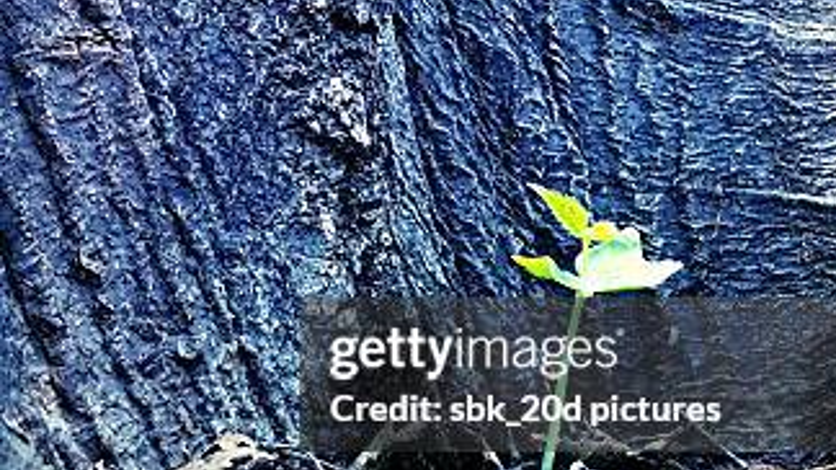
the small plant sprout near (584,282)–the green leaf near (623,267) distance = 12 millimetres
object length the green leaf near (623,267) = 27 millimetres
